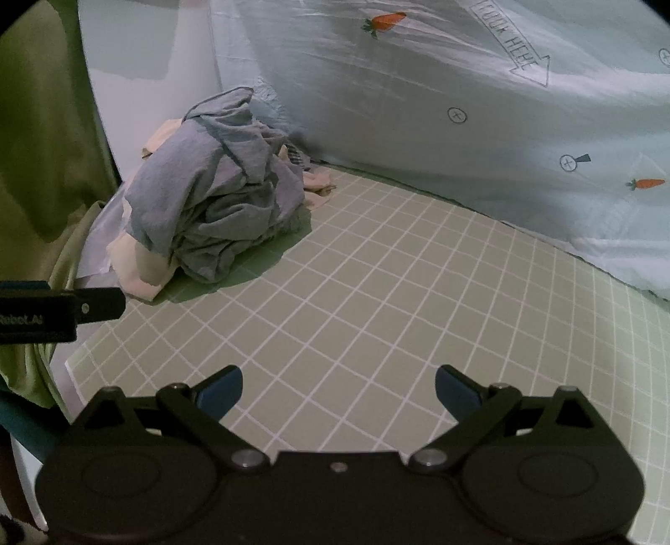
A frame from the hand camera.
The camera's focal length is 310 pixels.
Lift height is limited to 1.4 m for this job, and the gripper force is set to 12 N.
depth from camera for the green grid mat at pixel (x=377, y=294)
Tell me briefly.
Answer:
Estimated at 35.5 cm.
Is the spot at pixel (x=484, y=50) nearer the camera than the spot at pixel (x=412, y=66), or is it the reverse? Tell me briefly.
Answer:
Closer: the spot at pixel (x=484, y=50)
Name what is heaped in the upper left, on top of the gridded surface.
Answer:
a pile of crumpled fabric
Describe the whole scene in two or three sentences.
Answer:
A black two-fingered gripper is held over a flat surface covered in a greenish-grey cloth with a white grid pattern. A crumpled heap of grey and cream fabric sits toward the upper left, with green fabric hanging beside it. A pale blue cloth printed with carrots and snowman details hangs across the back.
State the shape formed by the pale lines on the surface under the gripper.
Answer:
The lines form a grid of four-sided checks.
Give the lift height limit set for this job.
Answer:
1.4 m
